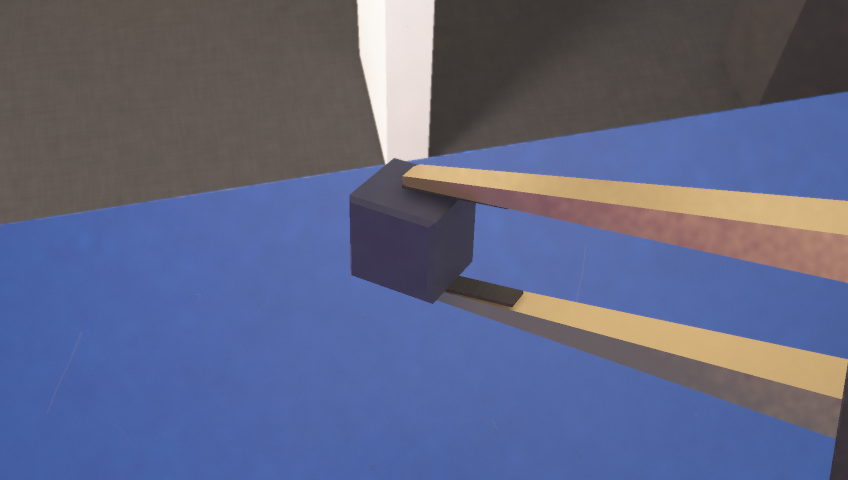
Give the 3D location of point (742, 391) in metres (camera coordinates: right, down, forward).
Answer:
(0.074, 0.035, 0.248)

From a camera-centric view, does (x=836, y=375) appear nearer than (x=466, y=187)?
Yes

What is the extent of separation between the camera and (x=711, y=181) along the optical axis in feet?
1.42

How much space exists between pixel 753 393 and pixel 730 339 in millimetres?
15

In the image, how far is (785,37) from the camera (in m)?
1.44

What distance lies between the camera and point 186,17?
1.68 m

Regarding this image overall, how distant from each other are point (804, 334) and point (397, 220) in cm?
20.0

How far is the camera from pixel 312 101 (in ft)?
5.24

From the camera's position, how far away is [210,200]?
42.2 cm

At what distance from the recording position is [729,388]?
0.819 feet

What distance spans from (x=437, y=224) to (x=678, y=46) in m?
1.49

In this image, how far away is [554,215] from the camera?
25.3 cm

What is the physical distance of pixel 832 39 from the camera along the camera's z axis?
1.46 m

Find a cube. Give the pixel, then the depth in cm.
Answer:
(408, 235), 26.8 cm

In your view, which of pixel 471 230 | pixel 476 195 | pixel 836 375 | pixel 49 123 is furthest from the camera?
pixel 49 123

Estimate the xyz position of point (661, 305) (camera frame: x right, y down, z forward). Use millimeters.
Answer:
(89, 25, 401)

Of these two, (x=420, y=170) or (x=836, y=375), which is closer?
(x=836, y=375)

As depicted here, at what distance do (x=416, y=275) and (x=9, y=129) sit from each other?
142.8 centimetres
